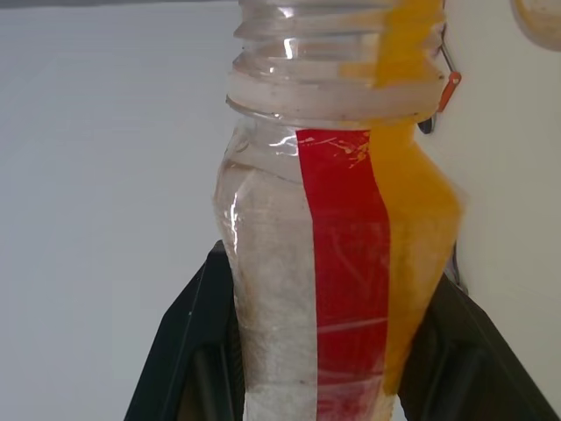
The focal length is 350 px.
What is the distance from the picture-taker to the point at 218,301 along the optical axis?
0.214 feet

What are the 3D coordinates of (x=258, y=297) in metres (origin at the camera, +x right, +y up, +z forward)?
(-0.004, -0.016, 0.064)

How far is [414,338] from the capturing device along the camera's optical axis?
6.6 cm

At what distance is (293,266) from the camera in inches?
2.37

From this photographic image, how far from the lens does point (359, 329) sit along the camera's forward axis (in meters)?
0.062

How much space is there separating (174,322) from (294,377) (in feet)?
0.082

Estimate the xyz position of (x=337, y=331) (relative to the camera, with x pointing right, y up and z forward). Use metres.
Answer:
(0.010, -0.022, 0.062)

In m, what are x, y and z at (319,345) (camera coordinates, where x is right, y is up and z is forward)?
(0.007, -0.024, 0.063)

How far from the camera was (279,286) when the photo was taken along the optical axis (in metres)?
0.062

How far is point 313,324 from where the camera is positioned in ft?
0.206

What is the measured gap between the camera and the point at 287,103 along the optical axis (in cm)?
6.1

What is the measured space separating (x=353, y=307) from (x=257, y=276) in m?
0.018

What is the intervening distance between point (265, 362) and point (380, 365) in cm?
2.2

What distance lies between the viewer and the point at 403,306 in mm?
62

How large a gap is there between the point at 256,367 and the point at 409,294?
0.033m

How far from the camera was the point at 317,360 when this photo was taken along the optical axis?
64mm

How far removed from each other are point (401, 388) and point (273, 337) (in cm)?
3.0

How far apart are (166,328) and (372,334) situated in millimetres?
37
